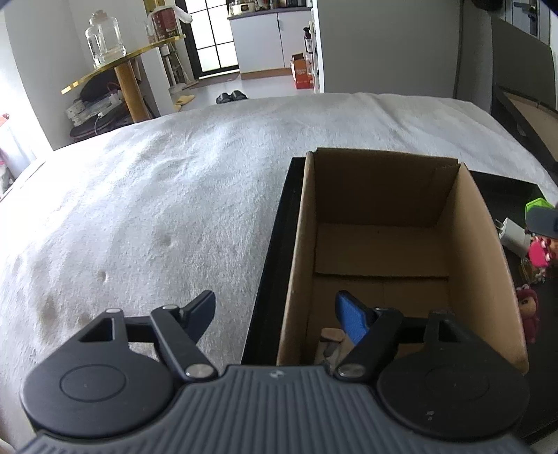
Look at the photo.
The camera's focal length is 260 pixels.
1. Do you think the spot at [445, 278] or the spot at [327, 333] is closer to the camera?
the spot at [327, 333]
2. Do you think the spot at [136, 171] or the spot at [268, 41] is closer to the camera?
the spot at [136, 171]
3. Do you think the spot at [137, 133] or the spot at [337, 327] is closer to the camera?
the spot at [337, 327]
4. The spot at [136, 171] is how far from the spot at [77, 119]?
roughly 118 cm
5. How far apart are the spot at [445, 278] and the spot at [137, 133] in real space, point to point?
roughly 73 cm
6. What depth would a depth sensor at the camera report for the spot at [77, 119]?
roughly 106 cm
